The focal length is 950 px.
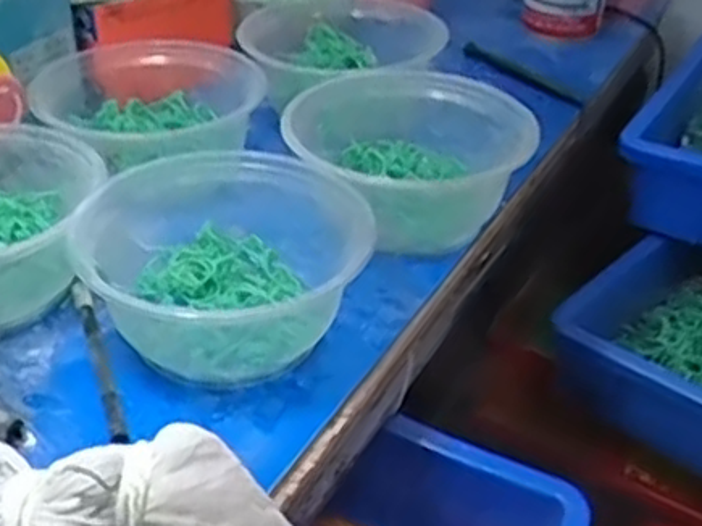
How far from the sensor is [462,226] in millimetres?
509

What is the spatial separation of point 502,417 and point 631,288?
0.492 ft

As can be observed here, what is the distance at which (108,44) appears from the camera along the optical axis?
0.603 m

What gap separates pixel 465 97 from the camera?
560 millimetres

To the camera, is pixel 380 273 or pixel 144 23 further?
pixel 144 23

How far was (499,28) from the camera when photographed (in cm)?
77.2

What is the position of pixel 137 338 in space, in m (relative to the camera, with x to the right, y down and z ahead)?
(-0.095, 0.033, 0.422)

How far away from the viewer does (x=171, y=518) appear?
12.70 inches

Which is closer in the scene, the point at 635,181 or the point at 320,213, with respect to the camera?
the point at 320,213

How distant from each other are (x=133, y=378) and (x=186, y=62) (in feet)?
0.752

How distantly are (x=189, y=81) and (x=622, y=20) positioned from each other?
0.387 meters

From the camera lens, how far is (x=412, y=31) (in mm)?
656

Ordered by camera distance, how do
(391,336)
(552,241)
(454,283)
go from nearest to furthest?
(391,336), (454,283), (552,241)

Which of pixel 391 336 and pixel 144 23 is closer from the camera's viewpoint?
pixel 391 336

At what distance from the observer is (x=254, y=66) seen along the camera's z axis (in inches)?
22.73

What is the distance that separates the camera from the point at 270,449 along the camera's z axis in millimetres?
439

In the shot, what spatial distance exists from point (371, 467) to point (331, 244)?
0.460 ft

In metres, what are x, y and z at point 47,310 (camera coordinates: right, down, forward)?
(-0.151, 0.024, 0.469)

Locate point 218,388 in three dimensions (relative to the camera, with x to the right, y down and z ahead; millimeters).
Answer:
(-60, 56, 427)

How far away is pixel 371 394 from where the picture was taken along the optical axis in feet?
1.461

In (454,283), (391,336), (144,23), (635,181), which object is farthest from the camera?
(635,181)

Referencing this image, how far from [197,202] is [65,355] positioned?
0.353ft

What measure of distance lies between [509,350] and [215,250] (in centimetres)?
32.6
